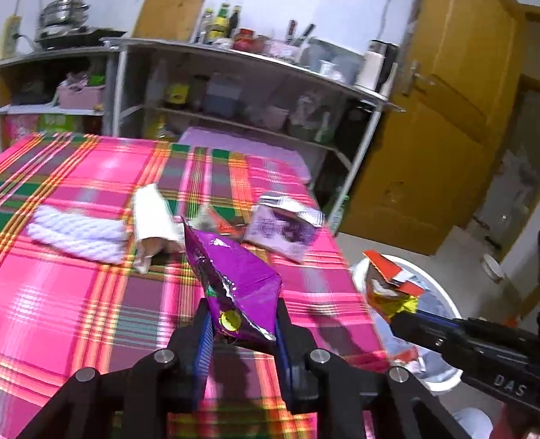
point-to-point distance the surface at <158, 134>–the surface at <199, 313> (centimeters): 132.9
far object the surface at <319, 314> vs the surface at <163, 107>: surface at <163, 107>
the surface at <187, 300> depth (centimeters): 20.8
